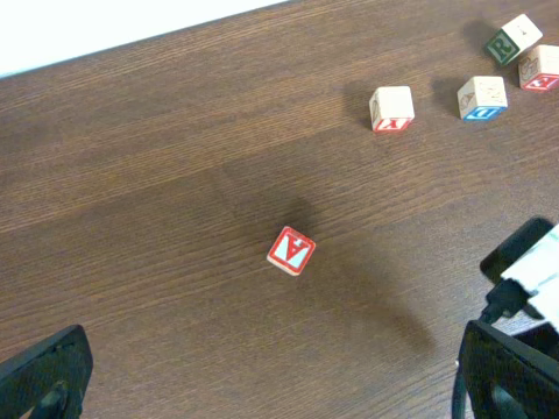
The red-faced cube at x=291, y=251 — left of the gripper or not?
no
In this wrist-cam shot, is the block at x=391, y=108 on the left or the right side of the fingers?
Hmm, right.
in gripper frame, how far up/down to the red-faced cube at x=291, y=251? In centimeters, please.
Move the gripper 9.4 cm down.
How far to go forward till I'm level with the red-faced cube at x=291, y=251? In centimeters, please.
19.2 cm.
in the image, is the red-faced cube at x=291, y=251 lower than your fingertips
No.
